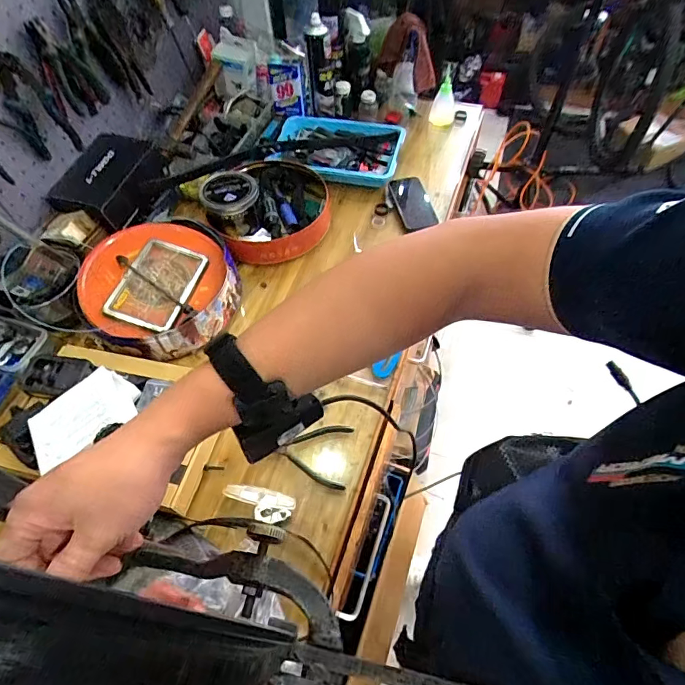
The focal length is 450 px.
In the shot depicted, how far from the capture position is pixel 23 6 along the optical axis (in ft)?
2.503

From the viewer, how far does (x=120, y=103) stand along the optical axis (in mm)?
1004

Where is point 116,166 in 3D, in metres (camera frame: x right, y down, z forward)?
(-0.484, -0.378, 0.961)

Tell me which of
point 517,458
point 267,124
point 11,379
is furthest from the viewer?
point 267,124

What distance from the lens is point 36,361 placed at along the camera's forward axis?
74.5 centimetres

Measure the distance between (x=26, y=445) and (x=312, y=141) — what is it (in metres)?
0.921

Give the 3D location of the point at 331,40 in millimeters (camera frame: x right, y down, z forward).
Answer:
(-27, -732, 1087)

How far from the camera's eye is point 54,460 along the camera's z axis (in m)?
0.641

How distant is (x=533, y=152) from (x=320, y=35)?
1550mm

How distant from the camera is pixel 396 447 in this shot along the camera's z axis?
3.831ft

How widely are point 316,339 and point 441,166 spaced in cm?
131.0

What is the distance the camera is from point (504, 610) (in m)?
0.287

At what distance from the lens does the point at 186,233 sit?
0.902 m

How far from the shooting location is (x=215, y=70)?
3.811 feet

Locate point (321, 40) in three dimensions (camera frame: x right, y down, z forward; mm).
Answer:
(-49, -723, 1075)

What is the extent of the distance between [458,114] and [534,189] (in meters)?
1.287

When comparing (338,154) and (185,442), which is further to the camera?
(338,154)

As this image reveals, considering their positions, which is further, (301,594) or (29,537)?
(301,594)

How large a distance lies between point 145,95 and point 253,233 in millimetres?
431

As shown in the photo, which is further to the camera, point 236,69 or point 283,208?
point 236,69

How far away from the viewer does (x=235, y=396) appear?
0.294m

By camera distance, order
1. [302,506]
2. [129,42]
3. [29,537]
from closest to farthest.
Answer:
[29,537] < [302,506] < [129,42]

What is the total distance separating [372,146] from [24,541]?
112.8cm
